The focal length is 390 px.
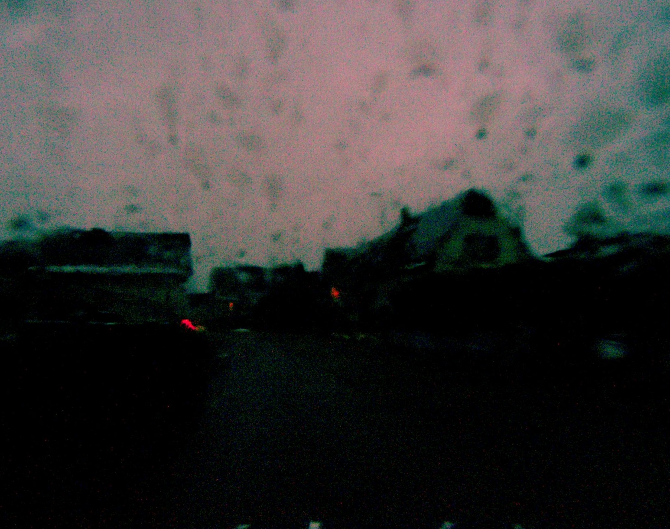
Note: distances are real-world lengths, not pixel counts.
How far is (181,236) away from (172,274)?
653 centimetres

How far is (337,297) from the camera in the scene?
39.9 metres

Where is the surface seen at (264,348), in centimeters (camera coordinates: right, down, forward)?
(-453, 528, 2401)

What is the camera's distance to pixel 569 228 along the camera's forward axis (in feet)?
90.5

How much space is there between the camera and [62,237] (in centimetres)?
3361

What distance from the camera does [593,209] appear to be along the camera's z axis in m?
26.9

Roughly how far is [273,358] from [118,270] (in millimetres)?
19332

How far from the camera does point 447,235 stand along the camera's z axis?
22.3 metres

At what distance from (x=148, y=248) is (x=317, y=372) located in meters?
26.9

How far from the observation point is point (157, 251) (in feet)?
110

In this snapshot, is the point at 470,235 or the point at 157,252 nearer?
the point at 470,235

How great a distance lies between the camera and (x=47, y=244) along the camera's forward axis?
102ft

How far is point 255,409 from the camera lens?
7364 millimetres

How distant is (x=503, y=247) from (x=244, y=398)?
1884 cm

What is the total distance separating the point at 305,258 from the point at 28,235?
2774 centimetres

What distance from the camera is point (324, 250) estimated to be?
2554 inches

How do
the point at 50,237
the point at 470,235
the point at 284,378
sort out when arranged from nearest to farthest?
the point at 284,378, the point at 470,235, the point at 50,237

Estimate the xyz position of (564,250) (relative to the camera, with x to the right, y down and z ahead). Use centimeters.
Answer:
(2581, -128, 4700)

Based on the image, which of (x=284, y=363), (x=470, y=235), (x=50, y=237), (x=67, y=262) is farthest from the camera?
(x=50, y=237)

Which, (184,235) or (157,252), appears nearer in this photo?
(157,252)

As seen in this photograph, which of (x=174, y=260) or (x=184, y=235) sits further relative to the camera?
(x=184, y=235)

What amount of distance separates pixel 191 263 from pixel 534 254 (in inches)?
998

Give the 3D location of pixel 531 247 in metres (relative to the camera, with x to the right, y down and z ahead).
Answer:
(10.83, -0.82, 23.02)
